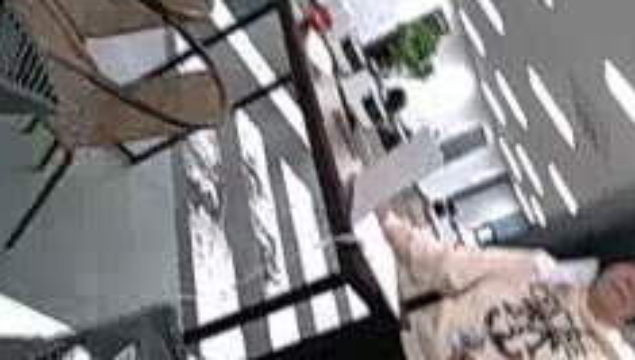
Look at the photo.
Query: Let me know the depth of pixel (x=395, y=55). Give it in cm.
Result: around 982.9 cm
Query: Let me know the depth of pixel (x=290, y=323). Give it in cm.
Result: around 345.0 cm
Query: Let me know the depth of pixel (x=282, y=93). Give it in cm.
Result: around 595.4 cm
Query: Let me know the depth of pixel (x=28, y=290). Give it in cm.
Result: around 160.2 cm
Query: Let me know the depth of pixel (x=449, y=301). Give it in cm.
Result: around 160.1 cm
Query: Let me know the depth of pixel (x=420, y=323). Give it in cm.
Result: around 159.6 cm
